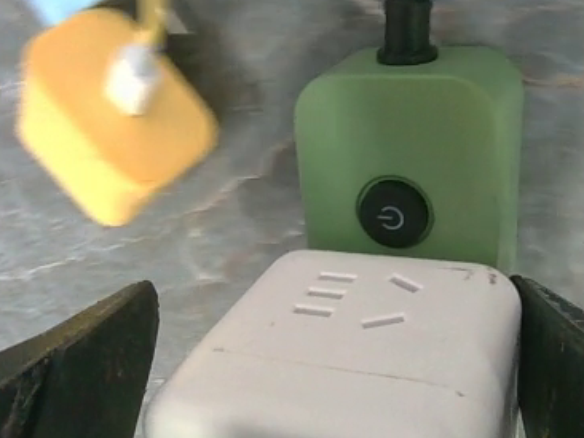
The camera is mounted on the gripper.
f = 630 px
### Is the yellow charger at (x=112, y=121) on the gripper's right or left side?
left

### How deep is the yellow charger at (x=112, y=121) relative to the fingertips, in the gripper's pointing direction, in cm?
2.6

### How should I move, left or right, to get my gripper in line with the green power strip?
right

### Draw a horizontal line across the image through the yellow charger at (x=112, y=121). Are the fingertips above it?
no

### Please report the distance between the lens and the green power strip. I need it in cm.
12.9

